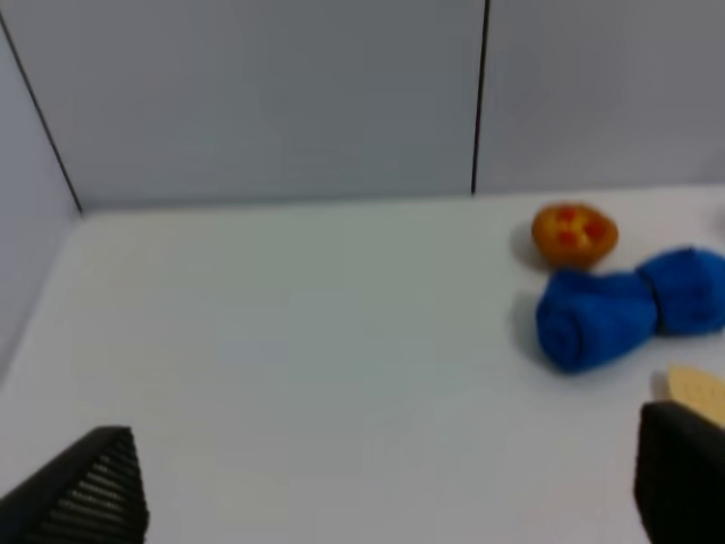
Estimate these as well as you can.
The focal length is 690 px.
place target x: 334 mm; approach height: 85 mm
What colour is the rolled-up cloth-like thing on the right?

It is blue.

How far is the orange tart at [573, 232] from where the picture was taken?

About 22.5 in.

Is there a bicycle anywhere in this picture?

No, there is no bicycle in view.

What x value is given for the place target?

334 mm

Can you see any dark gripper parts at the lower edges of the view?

Yes, dark gripper parts show at both lower corners.

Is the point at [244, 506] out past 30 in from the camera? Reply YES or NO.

NO.

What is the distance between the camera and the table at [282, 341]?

About 21.7 in.

